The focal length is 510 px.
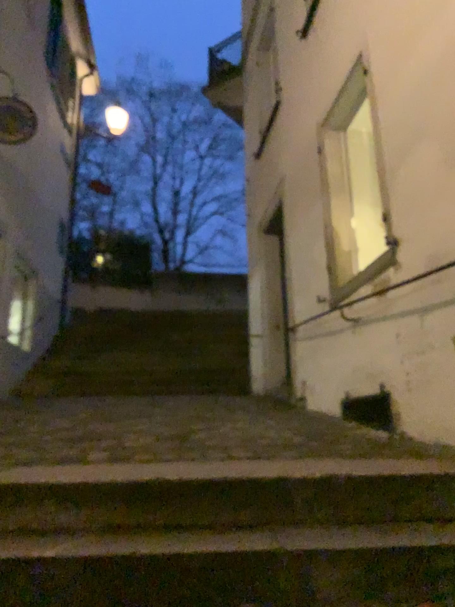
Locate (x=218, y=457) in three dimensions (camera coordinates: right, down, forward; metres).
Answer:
(-0.03, 0.66, 2.10)

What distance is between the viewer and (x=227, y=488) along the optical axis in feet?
5.75

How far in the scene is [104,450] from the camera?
2.30 meters

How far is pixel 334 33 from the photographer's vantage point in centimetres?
414

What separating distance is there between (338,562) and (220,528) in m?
0.40

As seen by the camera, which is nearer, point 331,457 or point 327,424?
point 331,457

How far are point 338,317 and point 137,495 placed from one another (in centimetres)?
246

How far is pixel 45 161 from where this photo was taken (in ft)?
11.4

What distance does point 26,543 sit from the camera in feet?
5.22

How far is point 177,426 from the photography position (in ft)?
10.5

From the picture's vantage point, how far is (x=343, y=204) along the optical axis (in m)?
4.36

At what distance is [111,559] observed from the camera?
1.44m

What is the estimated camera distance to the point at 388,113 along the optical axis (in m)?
3.12

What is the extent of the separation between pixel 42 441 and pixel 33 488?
95 centimetres

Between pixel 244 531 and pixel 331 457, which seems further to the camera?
pixel 331 457

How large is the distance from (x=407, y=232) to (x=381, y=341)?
0.68 meters

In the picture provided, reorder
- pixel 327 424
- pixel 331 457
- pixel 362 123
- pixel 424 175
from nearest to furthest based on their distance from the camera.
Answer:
pixel 331 457 < pixel 424 175 < pixel 327 424 < pixel 362 123

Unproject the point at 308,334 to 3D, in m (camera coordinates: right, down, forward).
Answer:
(0.73, 0.34, 4.61)

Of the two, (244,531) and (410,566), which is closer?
(410,566)

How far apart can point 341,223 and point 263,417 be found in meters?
1.76

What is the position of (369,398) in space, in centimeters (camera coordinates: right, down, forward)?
(90, 64, 322)

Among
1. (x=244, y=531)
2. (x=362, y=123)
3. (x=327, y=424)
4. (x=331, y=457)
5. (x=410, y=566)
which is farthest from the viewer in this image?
(x=362, y=123)

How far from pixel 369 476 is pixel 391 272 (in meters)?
1.52
